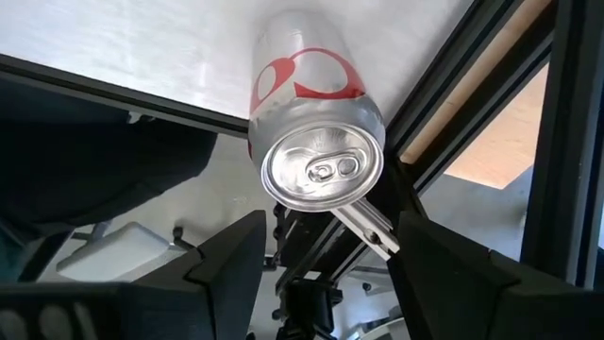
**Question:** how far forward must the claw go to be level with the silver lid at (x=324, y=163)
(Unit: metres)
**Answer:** 0.032 metres.

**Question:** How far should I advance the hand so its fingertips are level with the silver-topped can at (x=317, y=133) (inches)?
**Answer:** 1.1 inches.

